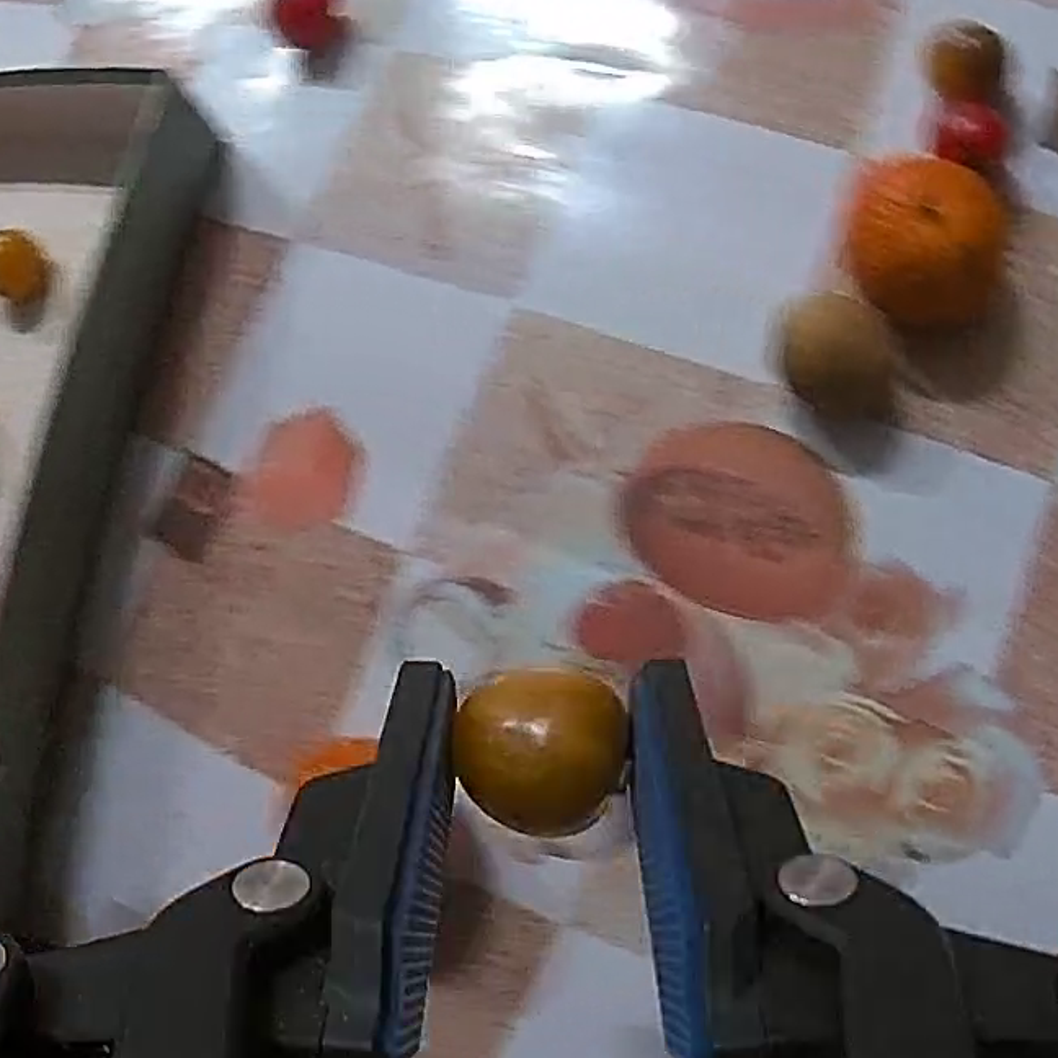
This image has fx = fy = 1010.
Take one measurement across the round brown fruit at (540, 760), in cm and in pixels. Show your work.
Real size ≈ 2.0 cm
Endpoints: (540, 668), (540, 836)
Size in pixels = 836 - 668 = 168 px
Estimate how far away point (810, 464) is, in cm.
21.2
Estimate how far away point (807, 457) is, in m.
0.212
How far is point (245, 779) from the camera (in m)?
0.224
